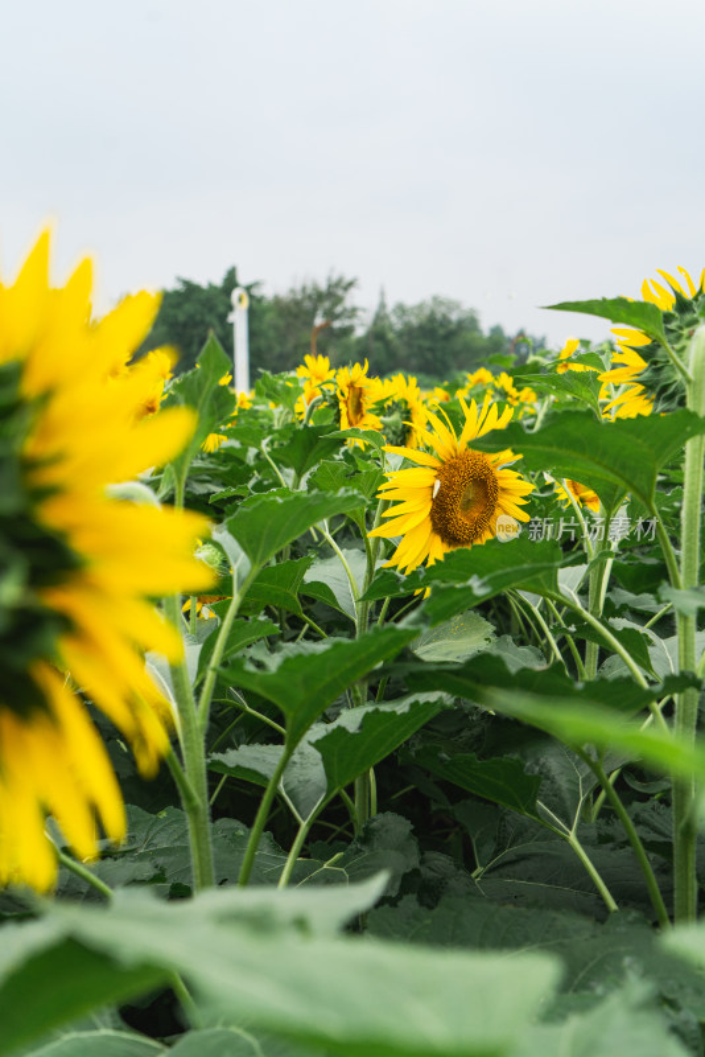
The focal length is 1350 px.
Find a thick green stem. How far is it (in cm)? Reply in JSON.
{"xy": [193, 765], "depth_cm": 122.9}
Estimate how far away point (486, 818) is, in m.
1.541
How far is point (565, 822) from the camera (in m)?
1.476
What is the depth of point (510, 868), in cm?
150.4
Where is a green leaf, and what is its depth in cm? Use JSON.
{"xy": [477, 576], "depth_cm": 131.9}
